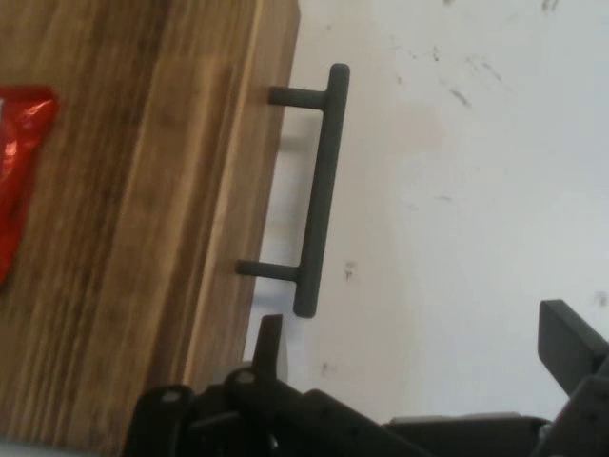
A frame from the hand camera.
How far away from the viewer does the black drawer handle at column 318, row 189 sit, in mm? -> Around 391 millimeters.
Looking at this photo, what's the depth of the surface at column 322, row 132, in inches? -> Around 15.8 inches.
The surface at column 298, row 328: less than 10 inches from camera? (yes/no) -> No.
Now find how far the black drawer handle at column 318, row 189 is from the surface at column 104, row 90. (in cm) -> Around 14.7 centimeters.
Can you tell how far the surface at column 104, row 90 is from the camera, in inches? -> Around 13.4 inches.
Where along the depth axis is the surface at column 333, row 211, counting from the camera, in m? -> Around 0.454 meters.
